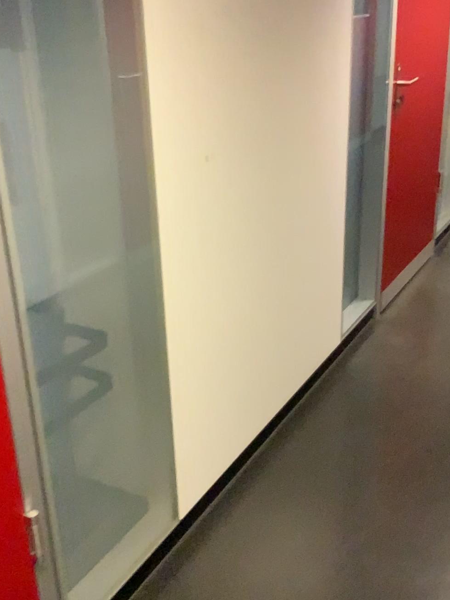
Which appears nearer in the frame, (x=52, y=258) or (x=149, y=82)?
(x=52, y=258)

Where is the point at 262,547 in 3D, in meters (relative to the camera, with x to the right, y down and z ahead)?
(0.11, 0.69, 2.07)

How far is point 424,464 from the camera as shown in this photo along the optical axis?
2395mm

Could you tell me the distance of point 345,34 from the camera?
2537 millimetres

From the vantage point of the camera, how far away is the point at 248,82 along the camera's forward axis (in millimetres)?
1989

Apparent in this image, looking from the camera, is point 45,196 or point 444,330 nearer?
point 45,196

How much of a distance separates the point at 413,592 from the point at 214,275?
0.97 meters

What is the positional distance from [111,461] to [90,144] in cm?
74

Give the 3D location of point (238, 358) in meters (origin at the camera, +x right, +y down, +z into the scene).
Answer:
(0.04, 0.18, 2.23)

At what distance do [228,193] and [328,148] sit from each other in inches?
28.3

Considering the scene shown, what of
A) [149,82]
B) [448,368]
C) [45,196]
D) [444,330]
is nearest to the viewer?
[45,196]

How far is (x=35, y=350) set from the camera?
142 cm

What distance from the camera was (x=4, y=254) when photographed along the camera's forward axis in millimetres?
1308

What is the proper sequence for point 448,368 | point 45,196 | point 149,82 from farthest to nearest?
point 448,368 → point 149,82 → point 45,196

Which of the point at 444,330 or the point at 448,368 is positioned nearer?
the point at 448,368

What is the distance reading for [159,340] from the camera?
1856 millimetres

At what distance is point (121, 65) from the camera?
5.32 feet

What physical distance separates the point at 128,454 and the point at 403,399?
1.33 meters

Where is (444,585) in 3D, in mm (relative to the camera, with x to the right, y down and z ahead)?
(570, 738, 1914)

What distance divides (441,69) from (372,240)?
1235mm

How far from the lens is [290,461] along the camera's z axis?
8.03 feet

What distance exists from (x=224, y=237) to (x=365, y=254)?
129 cm

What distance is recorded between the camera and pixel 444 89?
13.1 ft
